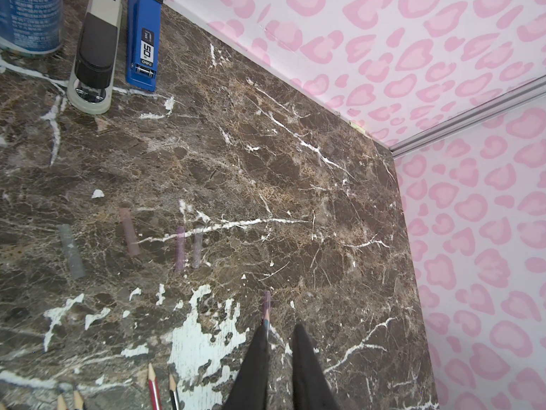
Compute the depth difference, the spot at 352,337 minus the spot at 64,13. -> around 166 millimeters
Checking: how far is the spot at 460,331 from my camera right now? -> around 618 millimeters
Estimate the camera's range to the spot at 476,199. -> around 629 millimeters
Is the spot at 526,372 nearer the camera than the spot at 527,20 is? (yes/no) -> no
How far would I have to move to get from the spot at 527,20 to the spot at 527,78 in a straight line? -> around 186 millimeters
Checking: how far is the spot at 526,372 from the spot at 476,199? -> around 382 millimeters
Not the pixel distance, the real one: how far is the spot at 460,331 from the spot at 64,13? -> around 959 millimeters
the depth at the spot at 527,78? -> around 550 millimeters
